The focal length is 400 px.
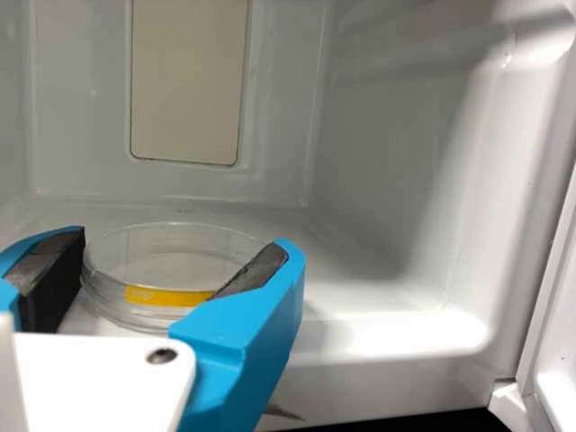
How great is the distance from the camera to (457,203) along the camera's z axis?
190mm

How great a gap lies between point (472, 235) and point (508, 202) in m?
0.023

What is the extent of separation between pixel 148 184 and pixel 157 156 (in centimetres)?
2.5

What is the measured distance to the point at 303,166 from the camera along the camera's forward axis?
36.8 cm

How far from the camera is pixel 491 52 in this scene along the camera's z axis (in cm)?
17.6

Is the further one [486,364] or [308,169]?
[308,169]

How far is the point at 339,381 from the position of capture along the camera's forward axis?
0.154 m

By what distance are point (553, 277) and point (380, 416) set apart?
0.087 m

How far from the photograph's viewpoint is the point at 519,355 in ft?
0.571

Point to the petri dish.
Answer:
(135, 260)

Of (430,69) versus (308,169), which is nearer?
(430,69)

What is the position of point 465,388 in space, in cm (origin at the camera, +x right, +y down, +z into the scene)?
(7.6, 7.3, 17.3)

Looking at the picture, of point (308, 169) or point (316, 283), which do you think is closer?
point (316, 283)

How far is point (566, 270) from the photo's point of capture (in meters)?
0.152

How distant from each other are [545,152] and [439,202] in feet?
0.191

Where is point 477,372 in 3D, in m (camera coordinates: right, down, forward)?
(0.080, 0.066, 0.172)

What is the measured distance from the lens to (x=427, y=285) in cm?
20.6

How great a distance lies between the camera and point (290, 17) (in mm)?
337
